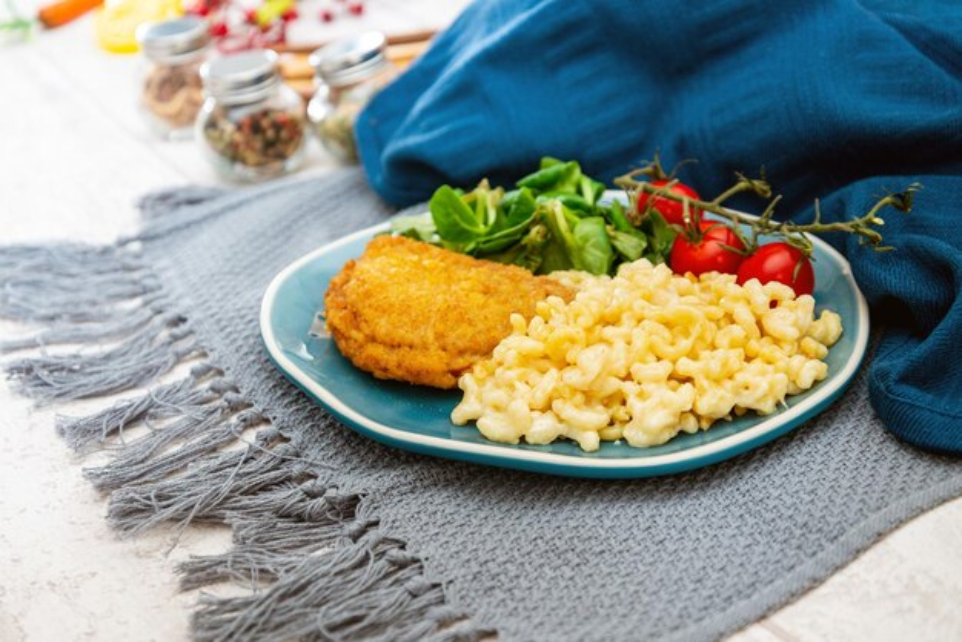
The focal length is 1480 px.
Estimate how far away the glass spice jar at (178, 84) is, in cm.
92.1
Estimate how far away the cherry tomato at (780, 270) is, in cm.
61.4
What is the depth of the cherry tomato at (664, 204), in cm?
67.1
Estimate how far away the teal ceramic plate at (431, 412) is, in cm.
58.7
